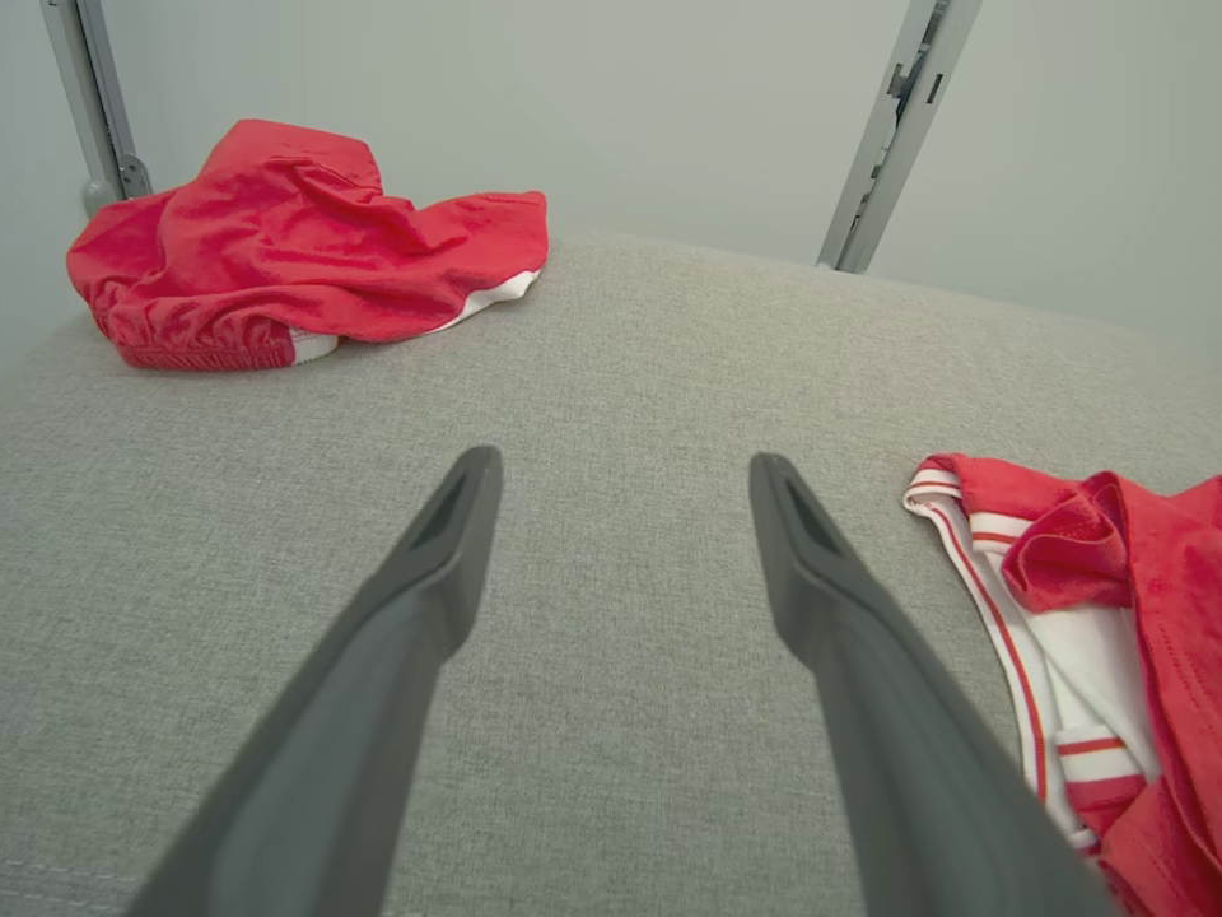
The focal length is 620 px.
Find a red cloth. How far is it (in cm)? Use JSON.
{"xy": [229, 263], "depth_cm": 30.1}
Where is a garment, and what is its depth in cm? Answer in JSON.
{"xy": [1202, 613], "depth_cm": 22.2}
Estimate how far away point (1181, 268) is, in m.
0.86
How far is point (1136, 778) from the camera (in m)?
0.20
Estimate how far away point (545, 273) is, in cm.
41.3
